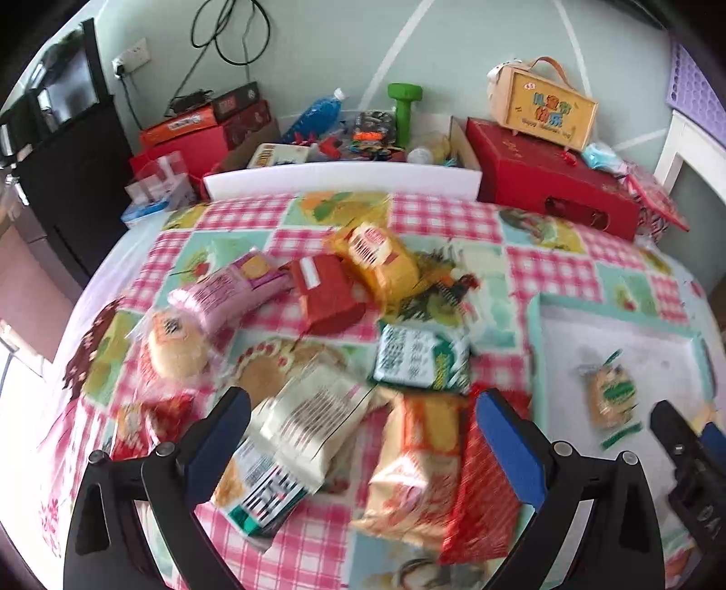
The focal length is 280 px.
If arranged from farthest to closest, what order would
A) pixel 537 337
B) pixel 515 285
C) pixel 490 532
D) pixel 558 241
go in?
pixel 558 241
pixel 515 285
pixel 537 337
pixel 490 532

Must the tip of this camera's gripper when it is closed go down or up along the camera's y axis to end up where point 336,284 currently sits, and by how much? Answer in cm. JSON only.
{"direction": "up", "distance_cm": 5.7}

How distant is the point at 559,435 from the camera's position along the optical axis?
0.515 ft

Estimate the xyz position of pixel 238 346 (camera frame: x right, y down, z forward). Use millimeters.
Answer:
(-104, 28, 219)

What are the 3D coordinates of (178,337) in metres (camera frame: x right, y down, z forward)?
(-0.137, 0.019, 0.175)

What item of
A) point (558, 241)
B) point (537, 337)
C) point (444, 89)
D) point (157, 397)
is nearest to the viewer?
point (157, 397)

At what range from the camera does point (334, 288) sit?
0.712ft

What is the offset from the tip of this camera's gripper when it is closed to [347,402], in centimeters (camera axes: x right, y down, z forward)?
(-0.9, 2.2, 3.9)

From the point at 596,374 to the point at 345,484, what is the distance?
0.226 meters

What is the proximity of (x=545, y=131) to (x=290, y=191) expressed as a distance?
495 millimetres

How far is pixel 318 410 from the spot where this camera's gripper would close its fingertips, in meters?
0.045

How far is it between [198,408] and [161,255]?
21.8 centimetres

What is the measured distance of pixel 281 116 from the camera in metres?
0.524

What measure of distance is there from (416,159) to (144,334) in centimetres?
40.6

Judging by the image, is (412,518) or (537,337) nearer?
(412,518)

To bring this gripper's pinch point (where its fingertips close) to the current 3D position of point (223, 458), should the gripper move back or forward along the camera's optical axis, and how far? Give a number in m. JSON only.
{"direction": "back", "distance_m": 0.056}

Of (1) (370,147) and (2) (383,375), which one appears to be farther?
(1) (370,147)

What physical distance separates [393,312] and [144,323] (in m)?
0.207

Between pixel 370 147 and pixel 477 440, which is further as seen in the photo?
pixel 370 147

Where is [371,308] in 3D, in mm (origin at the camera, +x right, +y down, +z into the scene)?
(8, -3, 235)

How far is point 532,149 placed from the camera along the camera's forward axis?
365 millimetres

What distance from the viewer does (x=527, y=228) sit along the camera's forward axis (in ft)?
0.898

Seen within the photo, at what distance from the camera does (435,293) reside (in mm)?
241

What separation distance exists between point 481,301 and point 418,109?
0.496 metres

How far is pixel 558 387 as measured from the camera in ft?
0.588

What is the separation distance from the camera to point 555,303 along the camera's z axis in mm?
203

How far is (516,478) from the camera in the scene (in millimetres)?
67
